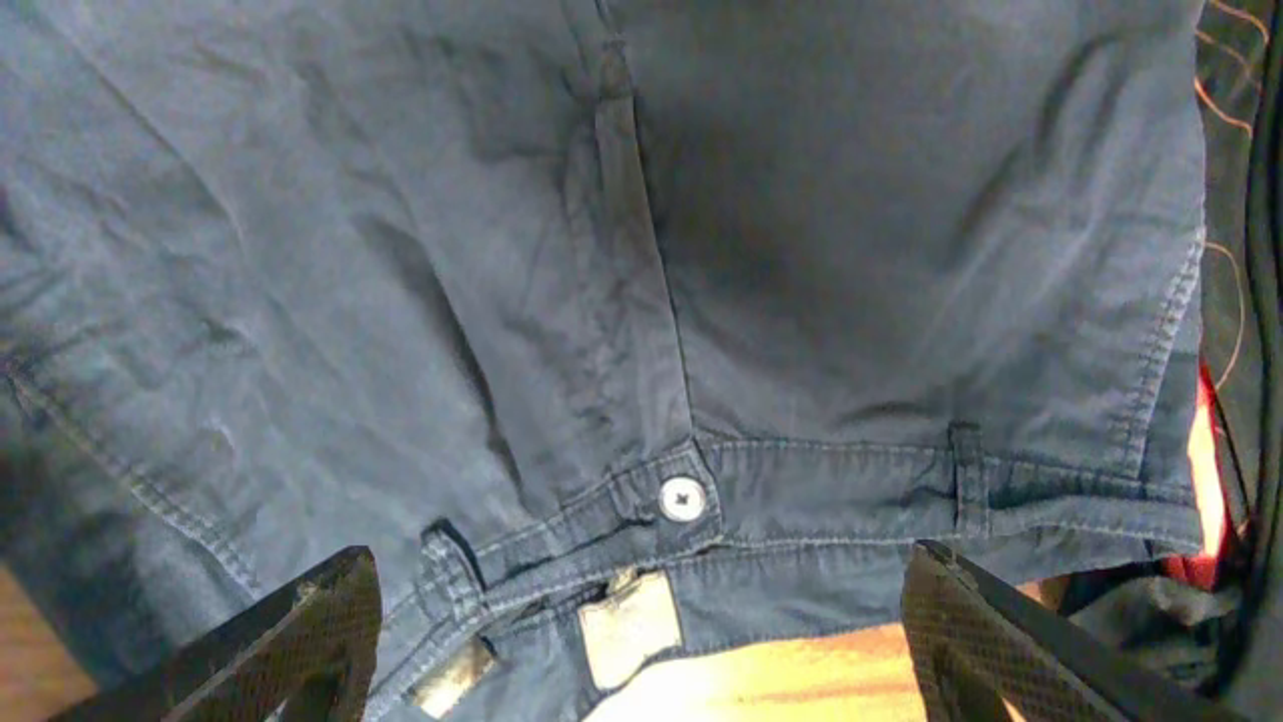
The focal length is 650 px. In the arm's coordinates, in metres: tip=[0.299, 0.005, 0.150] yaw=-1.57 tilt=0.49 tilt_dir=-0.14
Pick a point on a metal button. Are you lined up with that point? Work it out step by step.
Metal button: pixel (684, 500)
Going straight down, the gripper lands at: (605, 471)
Offset right in the image ~ 0.030 m
Offset up in the image ~ -0.011 m
Image right, in the arm's axes = (cos(yaw), sin(yaw)) = (cos(-1.57), sin(-1.57)) = (0.001, -1.000)
Image up, in the arm's axes = (-sin(yaw), cos(yaw)) = (1.000, 0.001)
Move = offset right * image right + offset up * image up = 0.030 * (0.001, -1.000) + (-0.011) * (1.000, 0.001) = (-0.011, -0.030) m
New position = tip + move = (0.299, 0.005) + (-0.011, -0.030) = (0.288, -0.025) m
Length of the move = sqrt((-0.011)**2 + (-0.030)**2) = 0.032 m
Lined up (within 0.02 m)? 0.032 >= 0.02, so no
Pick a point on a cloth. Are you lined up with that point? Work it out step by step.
Cloth: pixel (470, 263)
Going straight down, the gripper lands at: (605, 471)
Offset right in the image ~ -0.054 m
Offset up in the image ~ 0.080 m
Image right, in the arm's axes = (cos(yaw), sin(yaw)) = (cos(-1.57), sin(-1.57)) = (0.001, -1.000)
Image up, in the arm's axes = (-sin(yaw), cos(yaw)) = (1.000, 0.001)
Move = offset right * image right + offset up * image up = -0.054 * (0.001, -1.000) + 0.080 * (1.000, 0.001) = (0.080, 0.054) m
New position = tip + move = (0.299, 0.005) + (0.080, 0.054) = (0.379, 0.059) m
Length of the move = sqrt(0.080**2 + 0.054**2) = 0.097 m
Lined up (within 0.02 m)? 0.097 >= 0.02, so no
